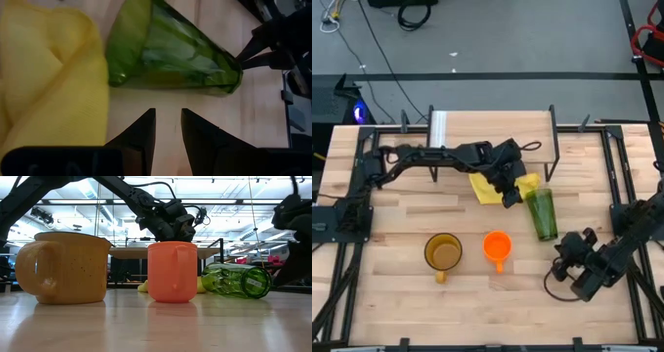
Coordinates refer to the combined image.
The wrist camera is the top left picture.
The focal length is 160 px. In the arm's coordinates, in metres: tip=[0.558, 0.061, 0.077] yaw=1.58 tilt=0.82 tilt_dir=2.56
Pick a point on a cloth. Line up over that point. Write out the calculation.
Cloth: pixel (44, 83)
Spot straight below the gripper: (129, 125)
Error right in the picture ≈ -0.081 m
Error up in the picture ≈ 0.022 m
Picture right, in the arm's axes = (cos(yaw), sin(yaw)) = (cos(1.58), sin(1.58)) = (-0.009, 1.000)
Picture up, in the arm's axes = (-sin(yaw), cos(yaw)) = (-1.000, -0.009)
Move = error right × picture right + error up × picture up = -0.081 × (-0.009, 1.000) + 0.022 × (-1.000, -0.009) = (-0.021, -0.081) m
Target = tip + move = (0.558, 0.061) + (-0.021, -0.081) = (0.537, -0.020) m
Length of the move = √((-0.021)² + (-0.081)²) = 0.084 m
Lined up before the move (within 0.02 m)? 0.084 ≥ 0.02, so no
